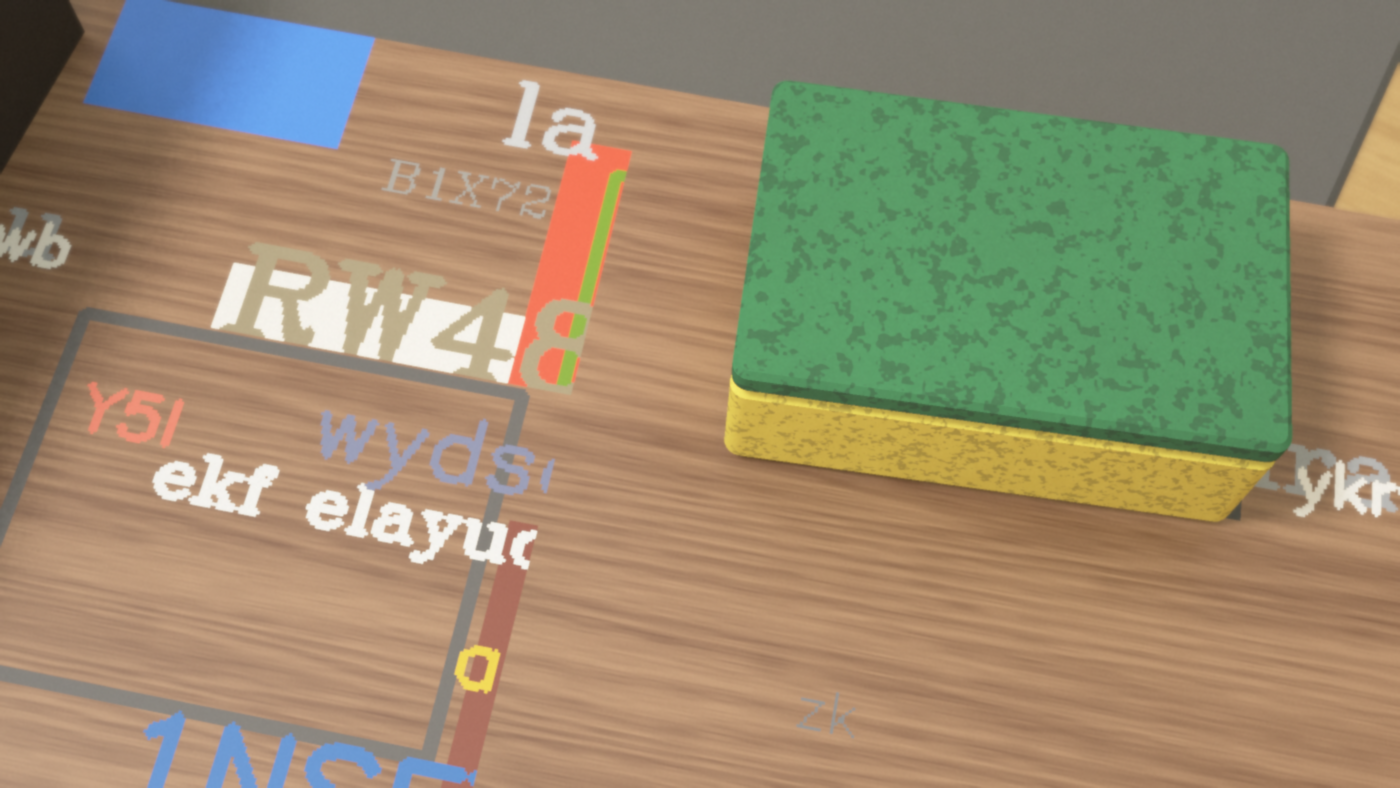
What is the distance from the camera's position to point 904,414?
0.257m

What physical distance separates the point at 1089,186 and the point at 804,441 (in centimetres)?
6.1

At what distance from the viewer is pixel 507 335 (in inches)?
11.38

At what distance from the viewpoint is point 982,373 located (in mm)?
252

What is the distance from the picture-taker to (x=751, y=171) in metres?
0.304

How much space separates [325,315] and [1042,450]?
12.5cm

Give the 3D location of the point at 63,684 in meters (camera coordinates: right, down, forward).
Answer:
(-0.100, 0.046, 0.261)

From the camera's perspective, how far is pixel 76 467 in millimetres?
277

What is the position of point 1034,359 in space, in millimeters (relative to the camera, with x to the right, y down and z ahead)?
(51, -5, 253)

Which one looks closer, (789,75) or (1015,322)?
(1015,322)

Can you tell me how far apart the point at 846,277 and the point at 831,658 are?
61mm

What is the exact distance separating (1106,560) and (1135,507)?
0.010 meters

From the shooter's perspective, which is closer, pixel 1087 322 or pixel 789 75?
pixel 1087 322

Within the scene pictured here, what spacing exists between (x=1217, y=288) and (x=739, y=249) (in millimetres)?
84

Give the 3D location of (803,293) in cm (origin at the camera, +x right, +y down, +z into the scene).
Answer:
(1.6, -1.6, 25.7)

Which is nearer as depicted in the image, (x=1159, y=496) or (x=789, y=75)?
(x=1159, y=496)

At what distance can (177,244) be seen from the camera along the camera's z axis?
29.5 centimetres

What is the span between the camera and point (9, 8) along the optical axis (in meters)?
0.287

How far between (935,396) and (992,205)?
35 millimetres

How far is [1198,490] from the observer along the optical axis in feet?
0.871

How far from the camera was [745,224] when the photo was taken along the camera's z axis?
0.983 feet
